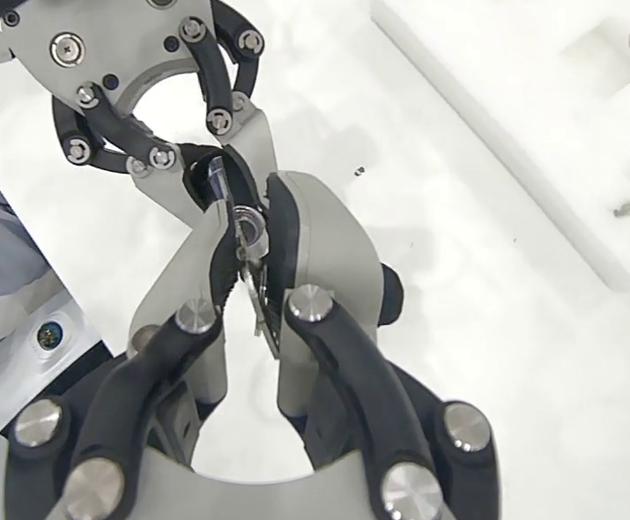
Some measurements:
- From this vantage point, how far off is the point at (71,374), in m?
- 0.696 metres
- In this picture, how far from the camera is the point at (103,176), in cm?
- 40.5 centimetres
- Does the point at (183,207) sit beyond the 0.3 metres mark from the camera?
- no
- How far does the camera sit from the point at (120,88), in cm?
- 13.8 centimetres
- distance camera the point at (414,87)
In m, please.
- 0.357 metres
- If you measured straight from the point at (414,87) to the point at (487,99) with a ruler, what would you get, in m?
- 0.071 metres
